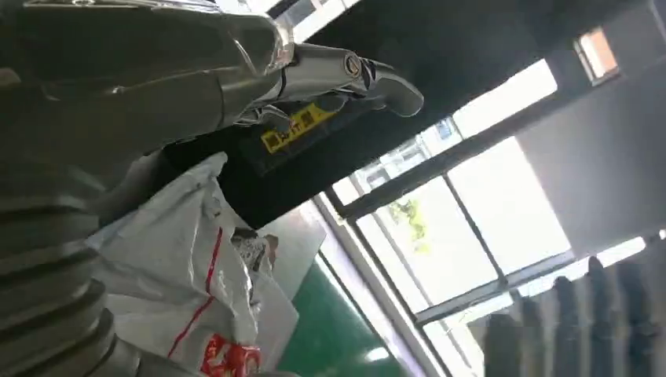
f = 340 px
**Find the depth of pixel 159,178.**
Close to 40.0 cm.

